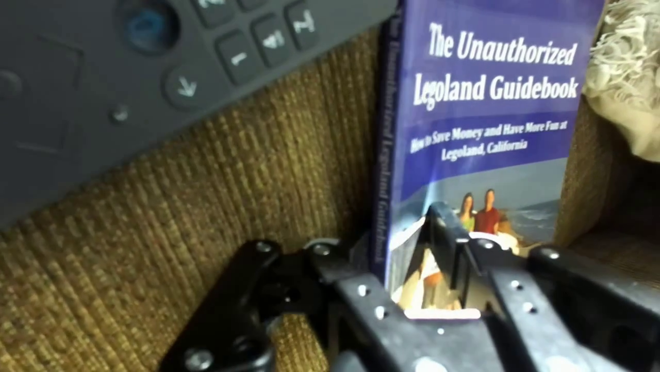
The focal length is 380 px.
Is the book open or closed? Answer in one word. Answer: Closed
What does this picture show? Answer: A black gripper reaches toward a paperback book on a brown ribbed fabric surface, with a dark device with numbered keys at the upper left and some pale fabric at the right.
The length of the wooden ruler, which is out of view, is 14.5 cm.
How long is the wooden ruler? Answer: The wooden ruler is 14.5 cm long.
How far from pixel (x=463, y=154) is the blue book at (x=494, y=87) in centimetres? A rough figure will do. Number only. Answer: 4
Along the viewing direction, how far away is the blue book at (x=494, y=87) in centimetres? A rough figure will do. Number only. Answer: 18
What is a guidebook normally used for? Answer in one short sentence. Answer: It is used to give visitors information and advice about a place.
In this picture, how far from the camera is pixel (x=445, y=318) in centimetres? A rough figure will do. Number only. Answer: 9
